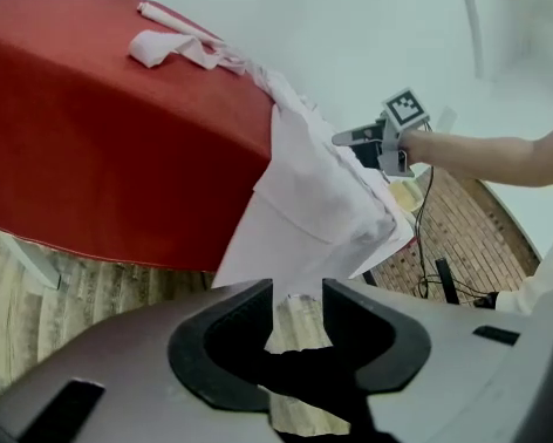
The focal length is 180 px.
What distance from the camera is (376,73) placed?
69.6 cm

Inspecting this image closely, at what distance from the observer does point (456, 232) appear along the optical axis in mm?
1060

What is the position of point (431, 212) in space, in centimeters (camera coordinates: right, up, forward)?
(138.5, 3.6, 124.8)

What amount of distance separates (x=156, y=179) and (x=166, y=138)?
43 mm

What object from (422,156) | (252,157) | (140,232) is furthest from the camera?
(422,156)

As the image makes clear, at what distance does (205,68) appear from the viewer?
0.18 metres

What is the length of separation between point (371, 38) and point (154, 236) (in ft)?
3.83

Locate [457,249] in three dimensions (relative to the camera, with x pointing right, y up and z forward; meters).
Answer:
(1.468, -0.289, 1.038)

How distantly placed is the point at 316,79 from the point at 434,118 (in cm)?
121.1

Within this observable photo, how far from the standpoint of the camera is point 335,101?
32.65 inches

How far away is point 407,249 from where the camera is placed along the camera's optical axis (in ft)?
4.52

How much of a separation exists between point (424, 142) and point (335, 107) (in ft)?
2.71

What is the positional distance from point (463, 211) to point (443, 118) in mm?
834

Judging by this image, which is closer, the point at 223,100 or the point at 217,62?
the point at 223,100

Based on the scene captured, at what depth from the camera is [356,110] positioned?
897mm

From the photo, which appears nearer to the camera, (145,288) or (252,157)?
(252,157)

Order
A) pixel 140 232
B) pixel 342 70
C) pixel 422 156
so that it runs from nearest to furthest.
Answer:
pixel 140 232 → pixel 422 156 → pixel 342 70

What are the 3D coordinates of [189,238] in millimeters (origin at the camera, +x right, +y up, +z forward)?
(-109, -23, 216)

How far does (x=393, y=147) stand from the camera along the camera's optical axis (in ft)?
0.85

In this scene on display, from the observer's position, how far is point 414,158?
0.860 feet

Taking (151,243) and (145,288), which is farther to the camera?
(145,288)

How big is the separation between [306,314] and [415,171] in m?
1.54

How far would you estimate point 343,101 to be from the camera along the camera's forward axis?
0.83 meters
